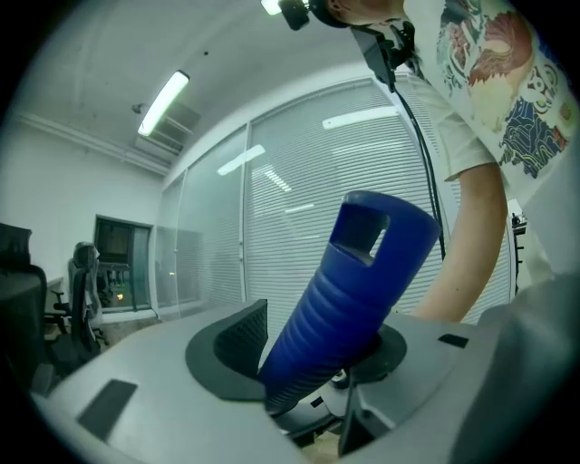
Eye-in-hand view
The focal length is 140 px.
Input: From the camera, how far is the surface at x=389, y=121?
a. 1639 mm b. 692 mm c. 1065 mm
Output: b
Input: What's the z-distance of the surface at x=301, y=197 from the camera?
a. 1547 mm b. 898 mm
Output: b
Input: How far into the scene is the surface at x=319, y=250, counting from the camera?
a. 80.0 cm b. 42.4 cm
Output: a
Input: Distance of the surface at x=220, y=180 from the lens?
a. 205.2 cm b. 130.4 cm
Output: b
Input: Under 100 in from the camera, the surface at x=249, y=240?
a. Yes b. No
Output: a
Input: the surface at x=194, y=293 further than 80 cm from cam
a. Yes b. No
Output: a
